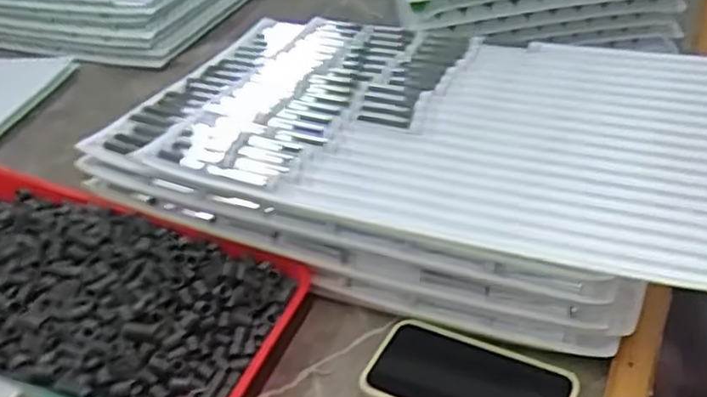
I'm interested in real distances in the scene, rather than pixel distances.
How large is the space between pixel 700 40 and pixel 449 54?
1.088 feet

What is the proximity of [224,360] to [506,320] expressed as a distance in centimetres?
22.3

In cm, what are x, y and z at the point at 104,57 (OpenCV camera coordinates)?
(-37.3, -21.2, 106.2)

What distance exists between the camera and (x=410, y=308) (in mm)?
542

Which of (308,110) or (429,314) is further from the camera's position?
(308,110)

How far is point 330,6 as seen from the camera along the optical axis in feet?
3.54

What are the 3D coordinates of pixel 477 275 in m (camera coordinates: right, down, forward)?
(0.091, 0.057, 0.495)

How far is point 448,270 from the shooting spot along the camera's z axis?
19.92 inches

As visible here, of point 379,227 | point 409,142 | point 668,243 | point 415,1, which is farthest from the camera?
point 415,1

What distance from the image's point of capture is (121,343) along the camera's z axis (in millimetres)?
527

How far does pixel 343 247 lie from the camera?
54.2cm

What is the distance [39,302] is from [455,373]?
13.51 inches

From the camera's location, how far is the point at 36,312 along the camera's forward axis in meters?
0.55

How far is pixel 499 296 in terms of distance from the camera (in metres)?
0.50

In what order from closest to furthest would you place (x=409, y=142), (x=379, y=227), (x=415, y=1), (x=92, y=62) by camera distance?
(x=379, y=227) < (x=409, y=142) < (x=415, y=1) < (x=92, y=62)

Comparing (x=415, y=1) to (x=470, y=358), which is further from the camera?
(x=415, y=1)

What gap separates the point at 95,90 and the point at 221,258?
55.7 centimetres

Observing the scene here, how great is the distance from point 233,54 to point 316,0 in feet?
1.24

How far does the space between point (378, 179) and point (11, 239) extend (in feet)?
1.07

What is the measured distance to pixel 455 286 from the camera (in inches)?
20.12

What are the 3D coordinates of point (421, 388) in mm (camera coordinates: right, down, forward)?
(62, 171, 605)

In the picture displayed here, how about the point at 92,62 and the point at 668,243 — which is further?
the point at 92,62

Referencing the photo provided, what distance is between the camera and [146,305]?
55.1 centimetres
